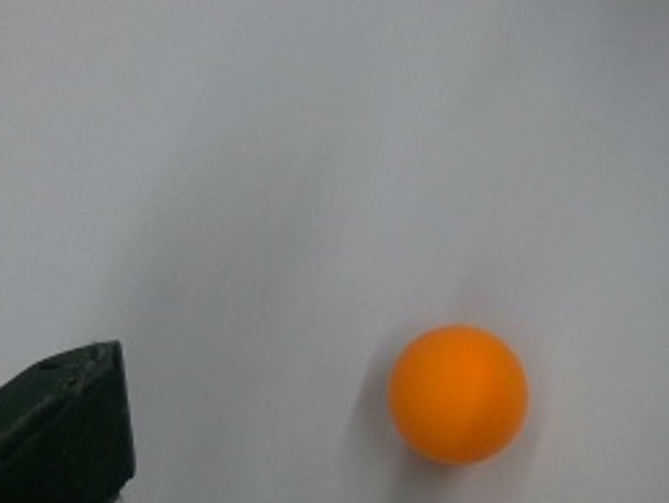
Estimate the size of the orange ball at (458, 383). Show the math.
Actual span ≈ 3.7 cm
Edges: (458, 327), (458, 463)
Apparent span = 463 - 327 = 136 px
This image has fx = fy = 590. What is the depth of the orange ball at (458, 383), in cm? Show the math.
Depth = focal length * actual span / apparent span = 590 * 3.7 / 136 = 16.1 cm
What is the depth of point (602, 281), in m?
0.20
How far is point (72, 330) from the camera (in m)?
0.21
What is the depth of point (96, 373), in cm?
7.4
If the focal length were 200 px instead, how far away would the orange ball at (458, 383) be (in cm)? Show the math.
Depth = focal length * actual span / apparent span = 200 * 3.7 / 136 = 5.4 cm
